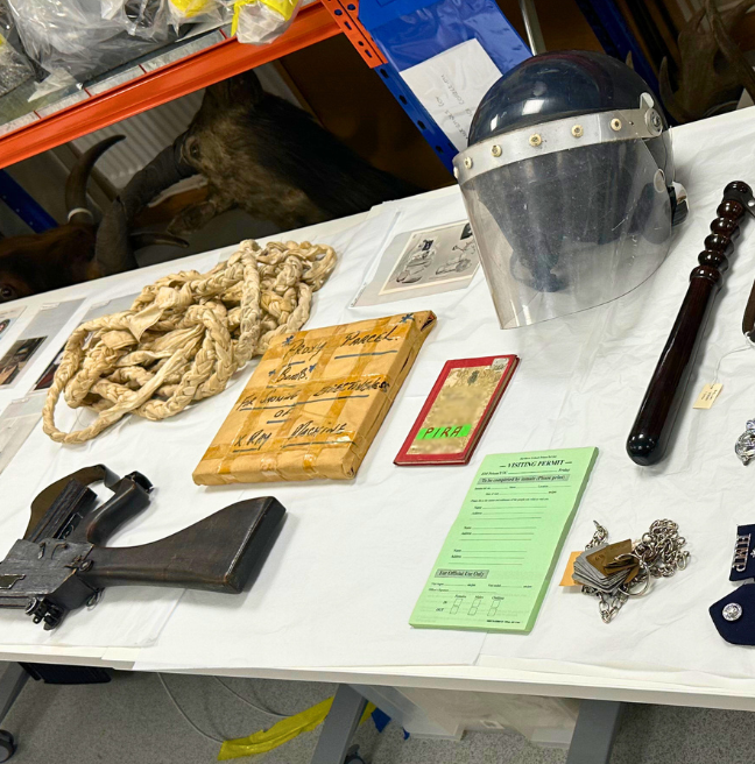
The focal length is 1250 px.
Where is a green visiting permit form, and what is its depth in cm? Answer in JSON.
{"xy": [505, 542], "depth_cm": 127.6}
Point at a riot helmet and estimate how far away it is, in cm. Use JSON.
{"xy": [567, 184], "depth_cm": 137.9}
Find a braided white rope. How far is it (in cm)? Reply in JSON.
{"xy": [187, 334], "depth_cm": 172.9}
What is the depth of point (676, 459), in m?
1.26
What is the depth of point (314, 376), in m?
1.60
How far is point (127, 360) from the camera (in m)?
1.76
